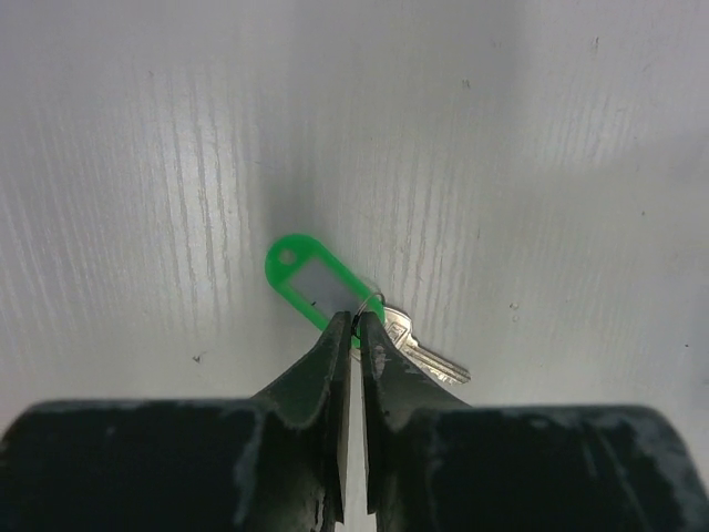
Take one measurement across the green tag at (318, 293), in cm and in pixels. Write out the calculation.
Real span ≈ 2.2 cm
Endpoints: (301, 312), (344, 266)
Span in the image = √((344 − 301)² + (312 − 266)²) = 63 px
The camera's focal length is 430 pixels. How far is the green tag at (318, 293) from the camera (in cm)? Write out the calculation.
Distance = focal length × real span / span in the image = 430 × 2.2 / 63 = 15.0 cm
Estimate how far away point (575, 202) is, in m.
0.15
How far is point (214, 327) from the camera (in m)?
0.15
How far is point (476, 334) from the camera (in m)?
0.16
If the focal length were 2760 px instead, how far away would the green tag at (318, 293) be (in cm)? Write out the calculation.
Distance = focal length × real span / span in the image = 2760 × 2.2 / 63 = 96.4 cm
